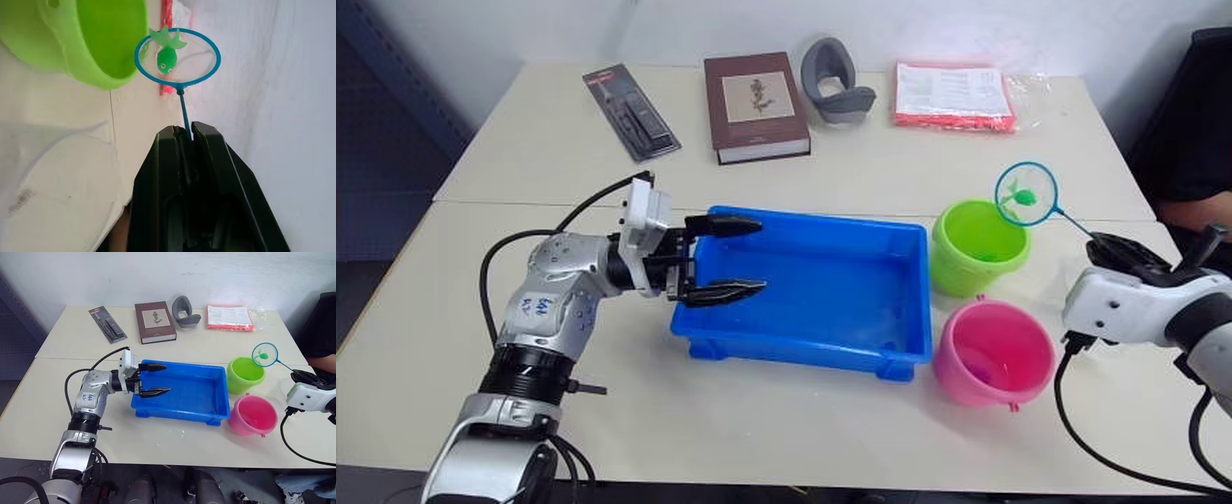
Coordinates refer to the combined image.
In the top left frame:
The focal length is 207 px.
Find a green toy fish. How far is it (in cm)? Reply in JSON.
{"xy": [167, 58], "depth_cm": 17.2}
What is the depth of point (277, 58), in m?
0.603
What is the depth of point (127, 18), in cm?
21.2
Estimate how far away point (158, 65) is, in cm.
17.3
